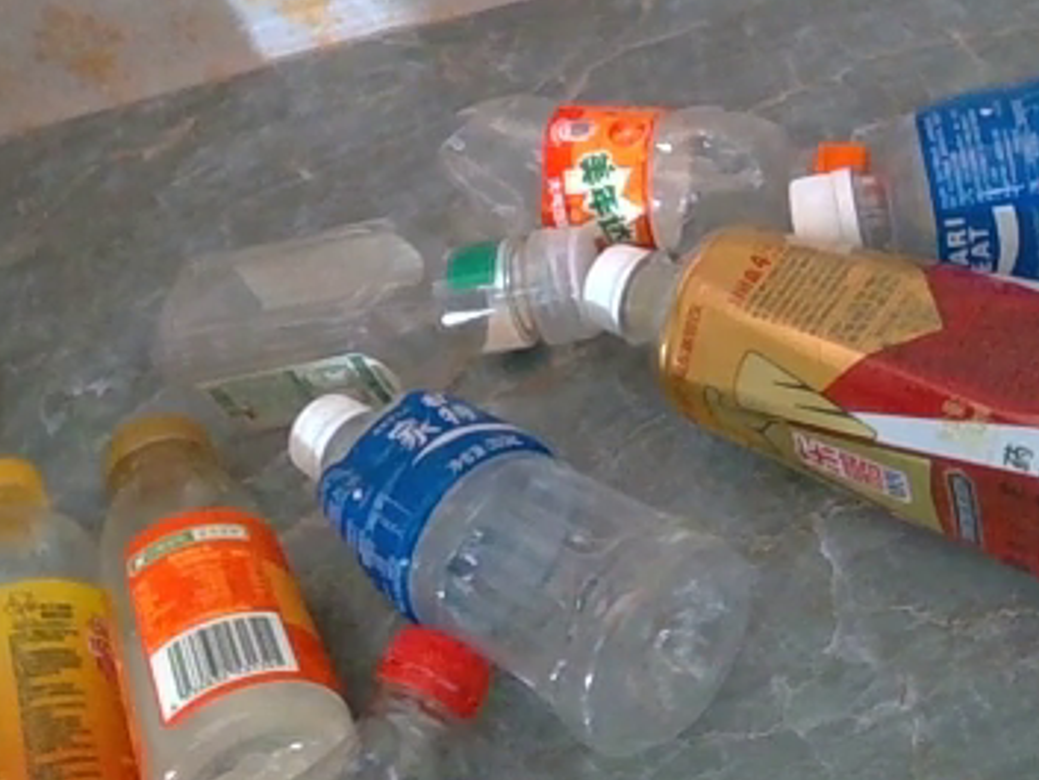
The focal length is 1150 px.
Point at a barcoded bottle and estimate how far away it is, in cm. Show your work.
Location: (231, 690)
Opposite edges: (123, 642), (304, 604)
Span in the image = √((304 - 123)² + (642 - 604)²) = 185 px
Physical span ≈ 5.2 cm
Distance = focal length × physical span / span in the image = 1150 × 5.2 / 185 = 32.3 cm
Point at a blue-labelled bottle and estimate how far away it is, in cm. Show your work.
Location: (578, 587)
Opposite edges: (452, 634), (570, 465)
Span in the image = √((570 - 452)² + (634 - 465)²) = 206 px
Physical span ≈ 5.5 cm
Distance = focal length × physical span / span in the image = 1150 × 5.5 / 206 = 30.7 cm
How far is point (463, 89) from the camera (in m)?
0.558
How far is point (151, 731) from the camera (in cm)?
30.5
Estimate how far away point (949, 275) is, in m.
0.315
